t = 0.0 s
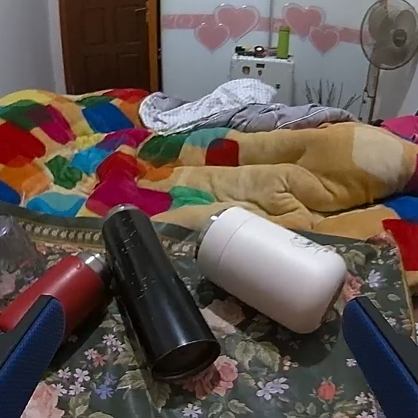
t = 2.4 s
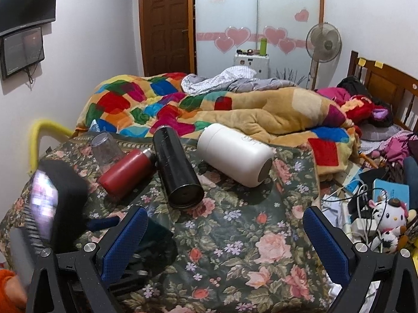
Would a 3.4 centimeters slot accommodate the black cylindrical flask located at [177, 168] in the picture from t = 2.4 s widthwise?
Nope.
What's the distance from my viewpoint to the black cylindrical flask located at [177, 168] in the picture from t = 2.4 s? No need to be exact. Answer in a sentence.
From the look of it, the black cylindrical flask located at [177, 168] in the picture from t = 2.4 s is 29 centimeters from the camera.
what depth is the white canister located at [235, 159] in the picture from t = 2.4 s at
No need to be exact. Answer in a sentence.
The camera's distance to the white canister located at [235, 159] in the picture from t = 2.4 s comes out to 30 centimeters.
